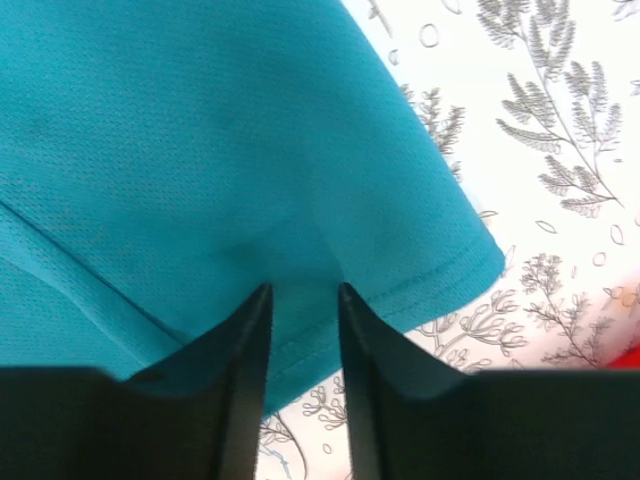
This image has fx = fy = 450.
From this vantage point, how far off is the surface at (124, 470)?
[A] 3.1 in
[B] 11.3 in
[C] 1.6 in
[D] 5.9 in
C
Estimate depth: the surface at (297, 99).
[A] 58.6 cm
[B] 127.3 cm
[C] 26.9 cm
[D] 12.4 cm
D
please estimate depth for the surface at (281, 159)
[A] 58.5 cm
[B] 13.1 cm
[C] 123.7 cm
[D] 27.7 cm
B
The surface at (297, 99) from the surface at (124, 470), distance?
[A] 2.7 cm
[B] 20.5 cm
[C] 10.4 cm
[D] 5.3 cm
C
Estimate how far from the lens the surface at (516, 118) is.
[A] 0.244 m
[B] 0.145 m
B
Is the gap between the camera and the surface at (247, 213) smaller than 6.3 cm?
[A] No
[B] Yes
A
